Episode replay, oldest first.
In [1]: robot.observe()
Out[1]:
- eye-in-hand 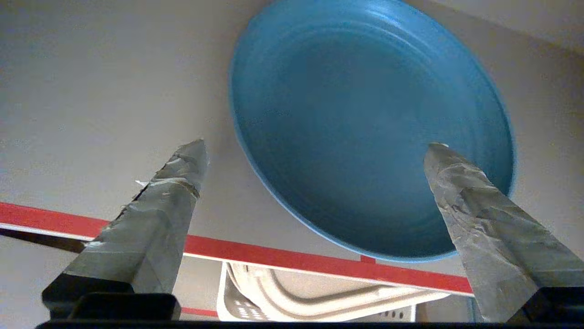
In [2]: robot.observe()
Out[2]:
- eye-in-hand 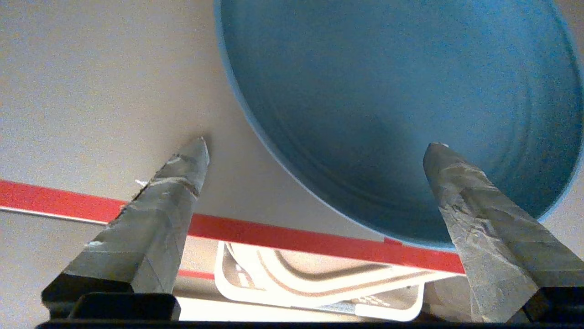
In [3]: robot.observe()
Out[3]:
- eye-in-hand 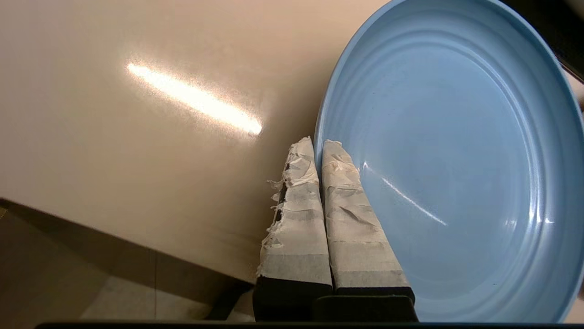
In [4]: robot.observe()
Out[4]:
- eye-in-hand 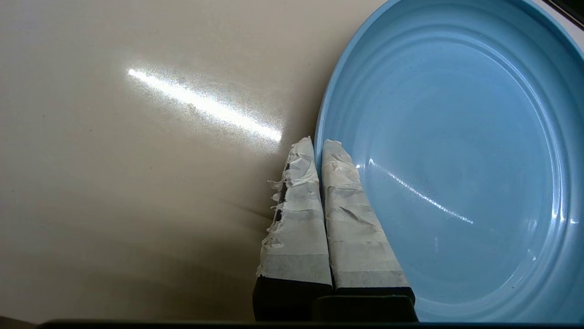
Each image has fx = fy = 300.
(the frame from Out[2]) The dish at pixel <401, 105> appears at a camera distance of 152 mm.
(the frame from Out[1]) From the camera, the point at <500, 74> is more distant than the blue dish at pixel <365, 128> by 59 mm.
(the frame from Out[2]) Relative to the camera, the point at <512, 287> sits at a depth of 73 mm.
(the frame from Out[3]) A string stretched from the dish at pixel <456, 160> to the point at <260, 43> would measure 139 mm.
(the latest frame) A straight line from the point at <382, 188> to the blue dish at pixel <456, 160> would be 52 mm long.
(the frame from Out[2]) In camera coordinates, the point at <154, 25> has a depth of 126 mm.
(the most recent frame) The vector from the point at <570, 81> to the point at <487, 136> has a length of 55 mm.
